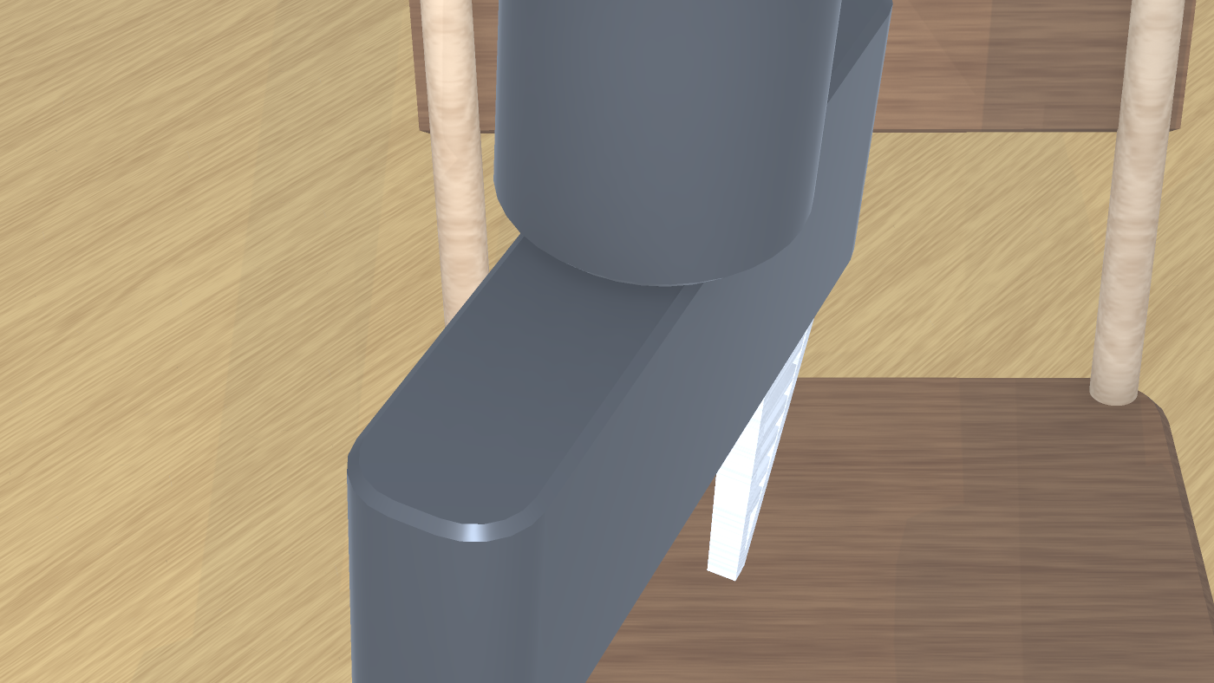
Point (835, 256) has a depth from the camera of 0.42 m.
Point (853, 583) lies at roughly 1.32 m from the camera.
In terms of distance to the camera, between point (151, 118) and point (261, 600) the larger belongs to point (151, 118).
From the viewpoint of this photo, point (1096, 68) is 1.33 m away.
